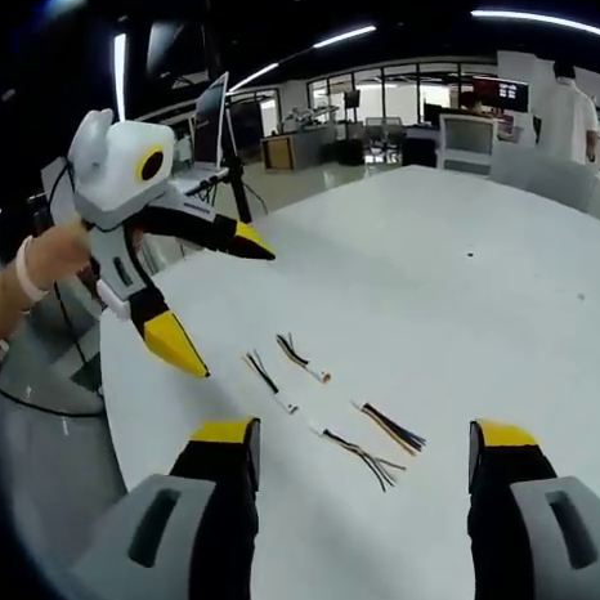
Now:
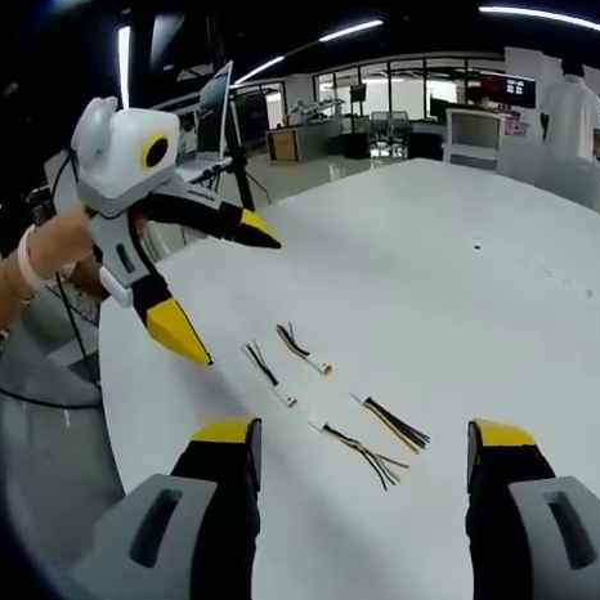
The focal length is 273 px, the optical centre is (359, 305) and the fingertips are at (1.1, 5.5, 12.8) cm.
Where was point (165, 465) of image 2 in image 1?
[165, 468]
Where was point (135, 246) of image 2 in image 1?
[132, 259]
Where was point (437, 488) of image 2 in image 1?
[434, 489]
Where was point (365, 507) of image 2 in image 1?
[363, 509]
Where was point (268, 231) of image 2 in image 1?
[262, 243]
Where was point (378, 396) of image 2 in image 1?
[375, 401]
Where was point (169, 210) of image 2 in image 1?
[164, 223]
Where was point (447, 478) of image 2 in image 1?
[446, 479]
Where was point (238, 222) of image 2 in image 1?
[233, 234]
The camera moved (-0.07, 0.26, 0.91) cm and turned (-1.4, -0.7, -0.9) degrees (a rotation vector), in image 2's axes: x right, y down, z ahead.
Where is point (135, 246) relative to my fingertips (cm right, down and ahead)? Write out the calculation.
Match in image 1: (132, 259)
Lens distortion: too large to triangulate
Estimated depth ~ 13.4 cm
Right of the camera ~ -15.0 cm
Down from the camera ~ -4.0 cm
Offset = (right, down, depth) - fingertips = (-15.0, -4.0, 13.4) - (1.1, 5.5, 12.8) = (-16.1, -9.5, 0.6) cm
Between the fingers? no
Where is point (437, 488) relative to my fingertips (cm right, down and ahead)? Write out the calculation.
Match in image 1: (434, 489)
Lens distortion: too large to triangulate
Estimated depth ~ 16.8 cm
Right of the camera ~ 6.0 cm
Down from the camera ~ 14.0 cm
Offset = (right, down, depth) - fingertips = (6.0, 14.0, 16.8) - (1.1, 5.5, 12.8) = (4.9, 8.5, 4.0) cm
Between the fingers? no
